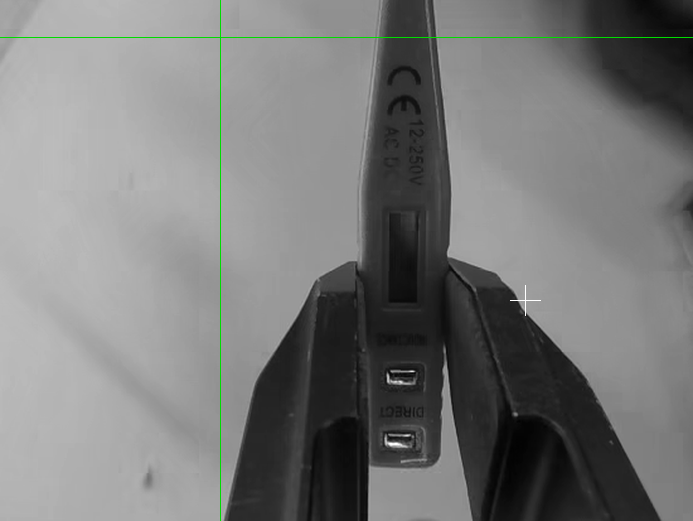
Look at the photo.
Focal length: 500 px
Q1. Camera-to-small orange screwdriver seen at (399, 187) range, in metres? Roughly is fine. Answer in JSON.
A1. {"result_m": 0.09}

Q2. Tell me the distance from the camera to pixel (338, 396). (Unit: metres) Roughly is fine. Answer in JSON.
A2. {"result_m": 0.06}

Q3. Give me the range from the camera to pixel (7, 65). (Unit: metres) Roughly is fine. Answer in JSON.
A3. {"result_m": 0.16}

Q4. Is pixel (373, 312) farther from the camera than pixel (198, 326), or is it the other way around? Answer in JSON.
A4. {"result": "pixel (198, 326)"}

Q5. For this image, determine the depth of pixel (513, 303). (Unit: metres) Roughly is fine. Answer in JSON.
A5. {"result_m": 0.08}

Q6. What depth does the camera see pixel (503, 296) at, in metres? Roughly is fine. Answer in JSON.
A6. {"result_m": 0.08}

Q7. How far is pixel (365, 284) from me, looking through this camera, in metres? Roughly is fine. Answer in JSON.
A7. {"result_m": 0.09}

